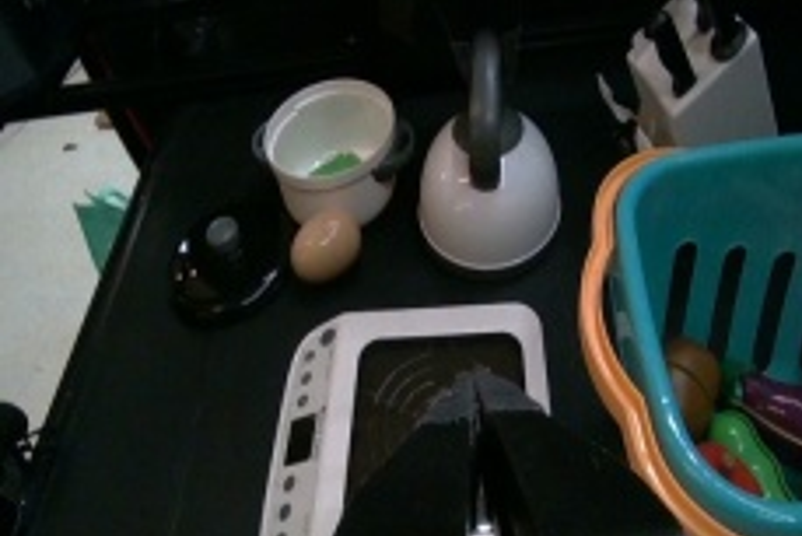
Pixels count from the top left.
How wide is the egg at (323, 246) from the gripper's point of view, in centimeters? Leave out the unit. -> 5.3
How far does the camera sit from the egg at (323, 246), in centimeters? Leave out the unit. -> 43.9
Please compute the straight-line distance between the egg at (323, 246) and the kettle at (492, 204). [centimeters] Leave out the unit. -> 13.6
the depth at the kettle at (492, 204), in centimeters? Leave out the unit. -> 42.1
